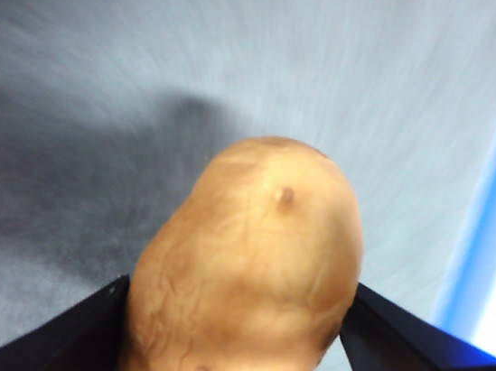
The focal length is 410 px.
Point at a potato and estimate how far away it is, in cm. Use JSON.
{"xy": [244, 285], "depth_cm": 8.7}
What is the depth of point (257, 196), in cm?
8.9
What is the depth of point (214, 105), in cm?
17.1
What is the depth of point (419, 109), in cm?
17.7
